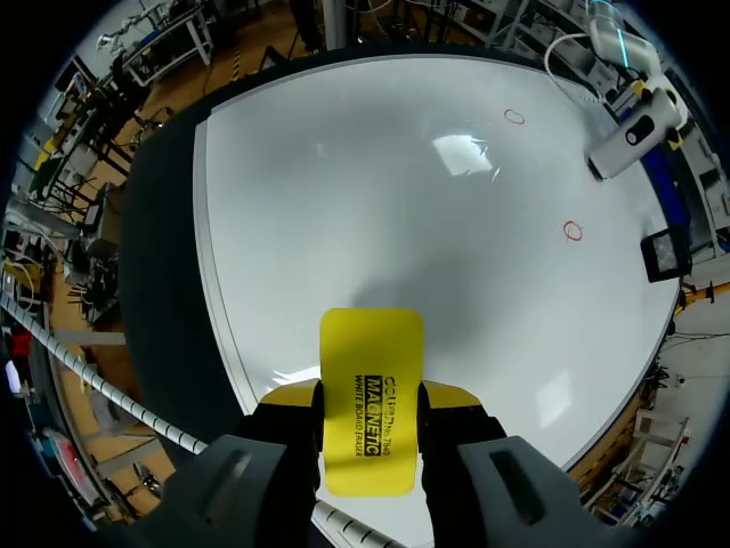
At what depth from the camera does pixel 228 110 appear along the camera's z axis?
207 mm

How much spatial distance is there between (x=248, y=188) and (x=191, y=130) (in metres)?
0.17

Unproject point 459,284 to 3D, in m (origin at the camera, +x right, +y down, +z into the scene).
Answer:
(0.068, 0.004, 0.177)

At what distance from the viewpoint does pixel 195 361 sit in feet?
0.53

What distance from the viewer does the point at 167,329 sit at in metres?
0.16

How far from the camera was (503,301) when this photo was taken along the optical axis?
176mm

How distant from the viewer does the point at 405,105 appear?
0.682ft

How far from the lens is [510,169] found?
198 millimetres

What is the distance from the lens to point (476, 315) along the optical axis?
0.17 metres

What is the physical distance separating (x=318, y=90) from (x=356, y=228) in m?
0.19

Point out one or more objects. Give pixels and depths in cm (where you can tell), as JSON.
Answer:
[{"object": "eraser", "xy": [372, 400], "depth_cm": 9.8}, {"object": "probe", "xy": [631, 138]}]

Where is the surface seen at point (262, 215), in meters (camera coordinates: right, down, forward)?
(-0.091, -0.054, 0.183)

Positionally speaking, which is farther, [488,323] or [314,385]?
[488,323]

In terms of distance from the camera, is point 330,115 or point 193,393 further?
point 330,115

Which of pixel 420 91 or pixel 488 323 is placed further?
pixel 420 91

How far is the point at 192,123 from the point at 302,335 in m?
0.32

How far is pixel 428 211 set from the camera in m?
0.19

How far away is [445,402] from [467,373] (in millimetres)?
97
